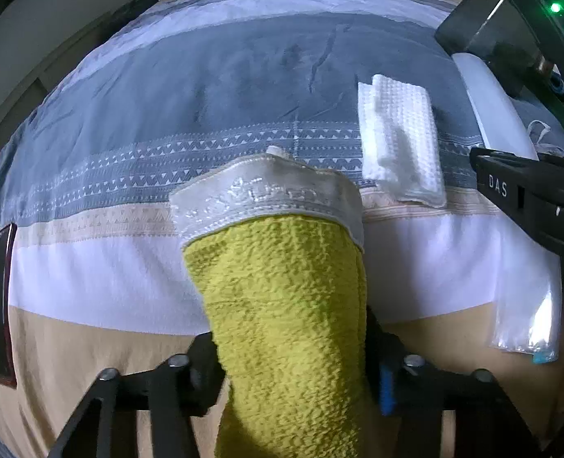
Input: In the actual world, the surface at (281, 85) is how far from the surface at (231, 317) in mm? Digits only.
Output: 176
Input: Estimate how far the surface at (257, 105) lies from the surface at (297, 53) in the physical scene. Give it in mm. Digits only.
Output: 91
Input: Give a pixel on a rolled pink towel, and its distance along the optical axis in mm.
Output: Rolled pink towel not visible
